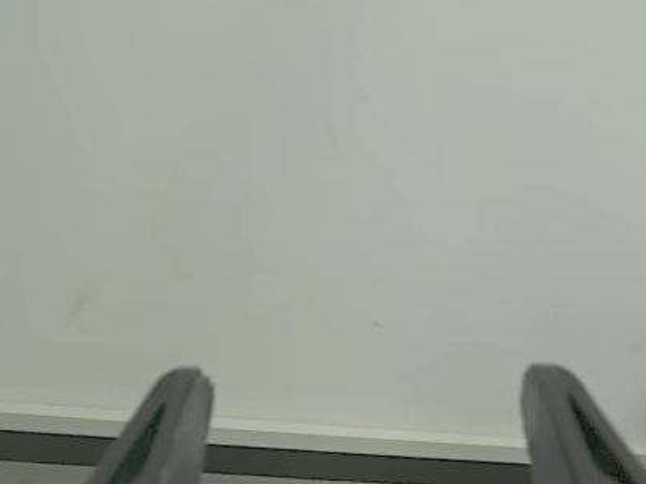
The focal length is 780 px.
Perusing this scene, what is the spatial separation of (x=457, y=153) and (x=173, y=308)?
290 mm

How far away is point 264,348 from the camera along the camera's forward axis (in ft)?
2.431

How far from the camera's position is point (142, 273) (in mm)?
696

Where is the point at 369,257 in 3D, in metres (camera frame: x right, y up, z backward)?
(0.043, -0.016, -0.709)

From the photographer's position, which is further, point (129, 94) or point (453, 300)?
point (453, 300)

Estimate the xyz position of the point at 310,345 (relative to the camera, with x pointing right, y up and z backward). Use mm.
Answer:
(-11, -101, -744)

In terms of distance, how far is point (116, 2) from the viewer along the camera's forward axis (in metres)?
0.602

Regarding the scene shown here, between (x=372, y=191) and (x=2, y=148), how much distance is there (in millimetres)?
304

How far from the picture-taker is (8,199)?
0.657 metres

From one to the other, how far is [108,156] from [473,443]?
0.464 m

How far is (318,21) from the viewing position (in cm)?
62.0

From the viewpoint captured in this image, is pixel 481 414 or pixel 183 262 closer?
pixel 183 262

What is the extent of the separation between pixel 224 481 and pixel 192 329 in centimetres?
18.0

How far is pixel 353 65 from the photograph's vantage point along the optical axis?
0.636 m

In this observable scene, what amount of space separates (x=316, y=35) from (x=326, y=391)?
1.122ft

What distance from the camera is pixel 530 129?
670 millimetres

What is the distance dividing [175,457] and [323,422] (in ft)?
2.341

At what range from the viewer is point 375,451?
2.584 ft

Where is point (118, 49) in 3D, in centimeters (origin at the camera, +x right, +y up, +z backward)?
(-15.5, 14.5, -61.5)

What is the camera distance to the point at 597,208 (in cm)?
70.7
